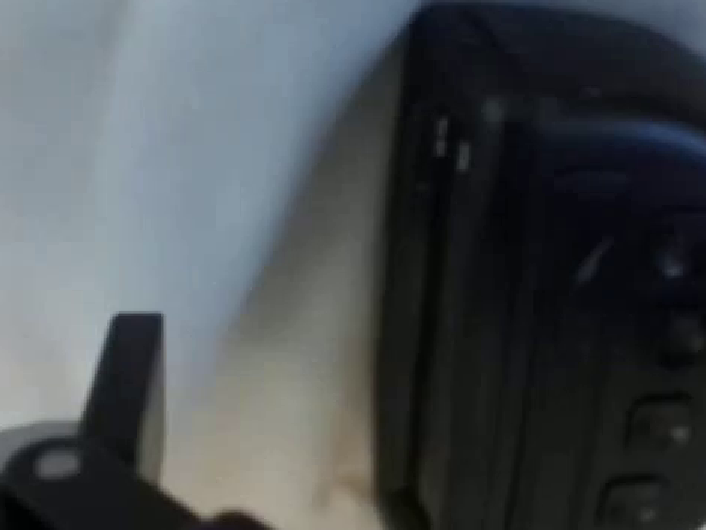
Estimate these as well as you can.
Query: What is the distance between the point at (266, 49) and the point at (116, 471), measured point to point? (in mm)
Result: about 77 mm
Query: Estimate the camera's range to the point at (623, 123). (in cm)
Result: about 15.8 cm
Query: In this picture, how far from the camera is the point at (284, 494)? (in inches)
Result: about 8.1 in
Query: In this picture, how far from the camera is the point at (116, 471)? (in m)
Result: about 0.113 m
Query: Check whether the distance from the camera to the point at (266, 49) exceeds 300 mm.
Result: no
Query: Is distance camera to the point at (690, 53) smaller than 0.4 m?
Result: yes
